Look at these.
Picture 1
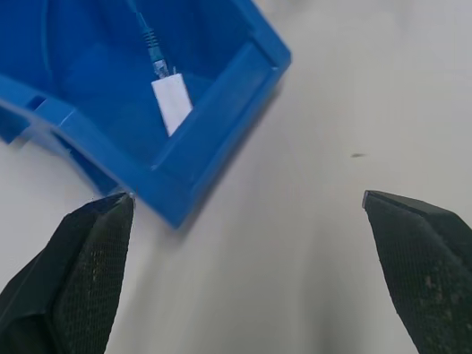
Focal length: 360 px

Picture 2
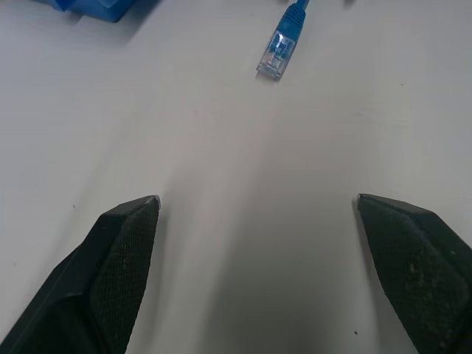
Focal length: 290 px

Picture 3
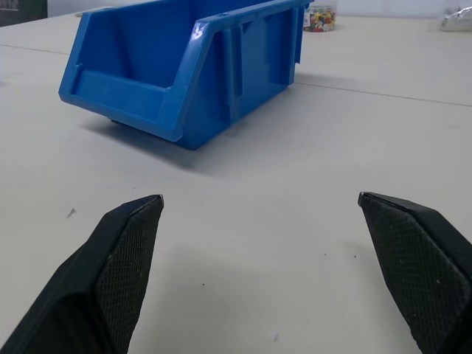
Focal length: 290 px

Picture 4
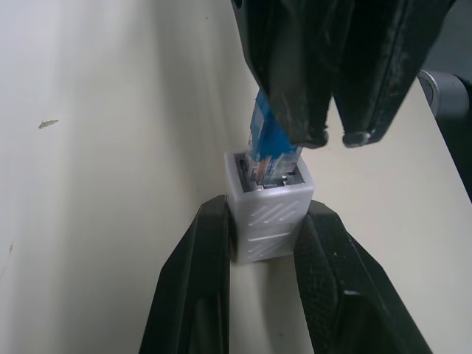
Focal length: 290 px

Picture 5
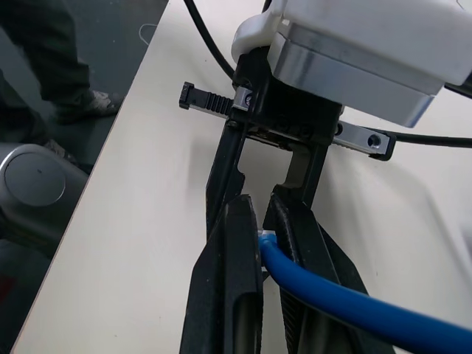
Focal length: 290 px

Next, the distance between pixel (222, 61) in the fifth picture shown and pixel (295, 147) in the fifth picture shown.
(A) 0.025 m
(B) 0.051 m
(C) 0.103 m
(C) 0.103 m
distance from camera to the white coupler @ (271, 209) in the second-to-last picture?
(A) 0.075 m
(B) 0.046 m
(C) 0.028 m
(A) 0.075 m
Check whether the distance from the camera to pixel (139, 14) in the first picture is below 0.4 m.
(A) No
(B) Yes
(B) Yes
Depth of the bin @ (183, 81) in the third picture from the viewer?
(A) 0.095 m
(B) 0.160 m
(B) 0.160 m
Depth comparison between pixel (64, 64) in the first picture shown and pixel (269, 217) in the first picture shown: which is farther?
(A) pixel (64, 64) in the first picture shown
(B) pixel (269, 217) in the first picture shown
(A) pixel (64, 64) in the first picture shown
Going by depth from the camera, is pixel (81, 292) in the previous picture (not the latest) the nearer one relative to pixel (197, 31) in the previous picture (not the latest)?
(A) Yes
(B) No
(A) Yes
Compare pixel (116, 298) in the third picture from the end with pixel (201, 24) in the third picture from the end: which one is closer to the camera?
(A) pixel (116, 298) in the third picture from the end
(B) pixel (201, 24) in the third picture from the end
(A) pixel (116, 298) in the third picture from the end
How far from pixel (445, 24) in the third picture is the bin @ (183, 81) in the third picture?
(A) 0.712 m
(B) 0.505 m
(B) 0.505 m
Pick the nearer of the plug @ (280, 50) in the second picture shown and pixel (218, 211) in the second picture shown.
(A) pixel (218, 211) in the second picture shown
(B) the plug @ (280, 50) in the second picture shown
(A) pixel (218, 211) in the second picture shown
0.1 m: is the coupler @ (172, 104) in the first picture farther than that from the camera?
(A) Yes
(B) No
(A) Yes
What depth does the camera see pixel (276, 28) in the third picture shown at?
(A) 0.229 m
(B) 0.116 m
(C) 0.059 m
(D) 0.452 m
(A) 0.229 m
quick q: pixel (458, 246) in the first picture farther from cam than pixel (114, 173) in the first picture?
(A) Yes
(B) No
(B) No
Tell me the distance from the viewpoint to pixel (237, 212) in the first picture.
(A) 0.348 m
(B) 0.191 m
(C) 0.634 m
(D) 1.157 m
(B) 0.191 m
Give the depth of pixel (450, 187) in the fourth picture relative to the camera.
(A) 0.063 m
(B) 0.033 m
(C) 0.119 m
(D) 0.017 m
(C) 0.119 m
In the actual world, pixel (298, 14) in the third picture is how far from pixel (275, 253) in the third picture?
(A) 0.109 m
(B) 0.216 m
(B) 0.216 m
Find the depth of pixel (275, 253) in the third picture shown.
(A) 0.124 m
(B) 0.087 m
(A) 0.124 m
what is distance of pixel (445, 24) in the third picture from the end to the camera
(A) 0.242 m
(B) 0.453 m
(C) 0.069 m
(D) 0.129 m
(B) 0.453 m
